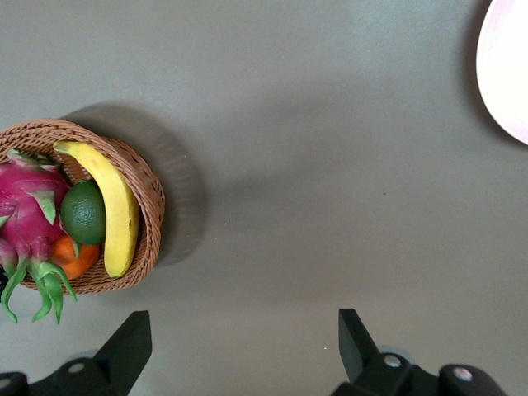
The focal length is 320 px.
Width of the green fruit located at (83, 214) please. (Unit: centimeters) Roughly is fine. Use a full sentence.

The width across the green fruit located at (83, 214) works out to 6 centimeters.

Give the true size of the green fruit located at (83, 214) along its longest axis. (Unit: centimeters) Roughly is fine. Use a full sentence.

In real life, the green fruit located at (83, 214) is about 8 centimeters long.

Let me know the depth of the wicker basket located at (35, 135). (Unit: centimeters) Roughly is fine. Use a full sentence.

Along the camera's viewing axis, the wicker basket located at (35, 135) is 39 centimeters out.

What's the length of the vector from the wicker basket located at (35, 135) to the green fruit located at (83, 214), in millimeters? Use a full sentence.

The actual distance between the wicker basket located at (35, 135) and the green fruit located at (83, 214) is close to 112 millimeters.

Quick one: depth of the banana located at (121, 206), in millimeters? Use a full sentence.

The distance between the lens and the banana located at (121, 206) is 401 millimeters.

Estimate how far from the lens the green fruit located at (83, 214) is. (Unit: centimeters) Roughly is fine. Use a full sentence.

The green fruit located at (83, 214) sits 40 centimeters from the camera.

